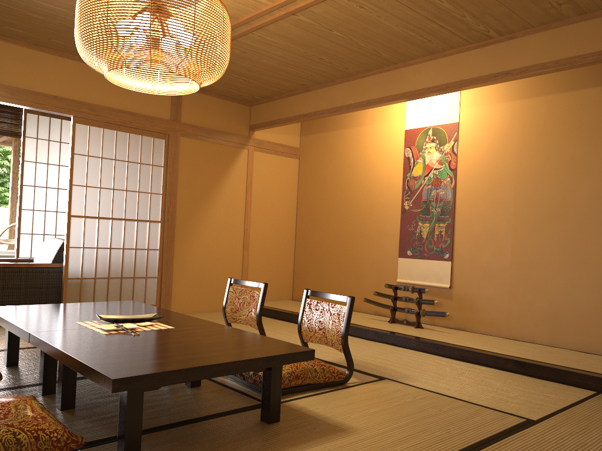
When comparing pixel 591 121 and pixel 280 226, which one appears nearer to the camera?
pixel 591 121

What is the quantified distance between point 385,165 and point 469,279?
159 cm

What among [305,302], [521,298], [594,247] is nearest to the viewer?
[305,302]

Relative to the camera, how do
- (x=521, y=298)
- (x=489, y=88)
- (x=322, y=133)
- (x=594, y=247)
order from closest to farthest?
(x=594, y=247)
(x=521, y=298)
(x=489, y=88)
(x=322, y=133)

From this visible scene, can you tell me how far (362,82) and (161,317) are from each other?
3.01 m

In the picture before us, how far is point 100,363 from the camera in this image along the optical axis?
6.71 feet

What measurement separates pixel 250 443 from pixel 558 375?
2366 millimetres

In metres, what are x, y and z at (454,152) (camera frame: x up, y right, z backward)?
(0.82, 1.51, -5.14)

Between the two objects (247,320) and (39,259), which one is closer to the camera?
(247,320)

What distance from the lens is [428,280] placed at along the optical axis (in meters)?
5.28

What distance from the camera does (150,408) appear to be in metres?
2.61

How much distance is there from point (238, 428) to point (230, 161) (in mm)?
4141

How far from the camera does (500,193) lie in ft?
15.7

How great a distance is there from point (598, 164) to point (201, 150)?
3.89 meters

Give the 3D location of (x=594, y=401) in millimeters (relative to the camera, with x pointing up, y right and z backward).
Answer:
(-995, 1763, -3129)

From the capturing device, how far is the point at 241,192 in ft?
20.4

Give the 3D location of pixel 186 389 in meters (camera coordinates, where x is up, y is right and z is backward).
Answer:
(-0.87, -0.65, -2.96)

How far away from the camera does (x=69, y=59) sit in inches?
191

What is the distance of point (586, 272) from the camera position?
4.21 metres

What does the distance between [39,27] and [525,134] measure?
4209mm

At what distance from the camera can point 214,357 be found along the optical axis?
7.35ft

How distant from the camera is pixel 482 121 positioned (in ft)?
16.2
